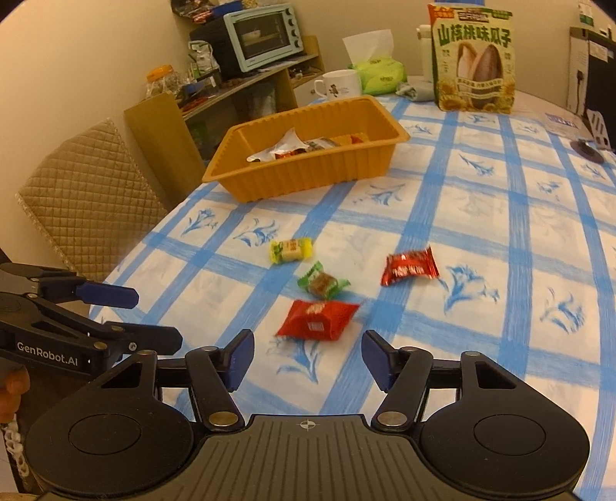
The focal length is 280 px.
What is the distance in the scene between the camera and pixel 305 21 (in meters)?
1.071

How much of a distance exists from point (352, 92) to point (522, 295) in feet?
1.862

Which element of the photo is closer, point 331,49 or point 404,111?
point 404,111

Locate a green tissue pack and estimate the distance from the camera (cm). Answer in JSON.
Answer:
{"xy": [379, 73], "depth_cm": 59.7}

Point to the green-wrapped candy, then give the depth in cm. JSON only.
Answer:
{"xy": [323, 284], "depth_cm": 26.1}

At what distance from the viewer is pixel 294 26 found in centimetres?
106.1

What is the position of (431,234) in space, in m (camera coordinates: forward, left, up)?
(0.287, -0.133, 0.034)

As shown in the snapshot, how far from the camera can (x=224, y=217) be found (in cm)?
39.6

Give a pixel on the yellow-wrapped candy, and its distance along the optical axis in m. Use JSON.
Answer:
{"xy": [291, 249], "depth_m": 0.304}

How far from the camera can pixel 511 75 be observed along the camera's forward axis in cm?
39.3

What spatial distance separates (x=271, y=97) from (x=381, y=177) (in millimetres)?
1072

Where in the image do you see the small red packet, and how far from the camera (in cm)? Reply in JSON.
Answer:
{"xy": [409, 266], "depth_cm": 25.1}

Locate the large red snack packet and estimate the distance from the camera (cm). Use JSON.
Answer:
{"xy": [317, 320], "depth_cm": 22.2}

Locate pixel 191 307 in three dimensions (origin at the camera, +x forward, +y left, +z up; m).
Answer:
(0.297, 0.127, -0.045)

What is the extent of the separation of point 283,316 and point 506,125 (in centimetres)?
56.5

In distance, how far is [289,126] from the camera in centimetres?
48.1

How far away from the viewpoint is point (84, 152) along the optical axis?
0.691 m

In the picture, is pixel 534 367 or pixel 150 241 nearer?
pixel 534 367

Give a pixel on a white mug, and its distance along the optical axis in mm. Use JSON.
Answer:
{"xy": [339, 86], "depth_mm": 559}

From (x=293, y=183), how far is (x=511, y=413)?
36.7 centimetres

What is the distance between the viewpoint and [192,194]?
480 mm

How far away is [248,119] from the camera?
1.340 metres

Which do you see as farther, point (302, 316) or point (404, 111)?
point (404, 111)
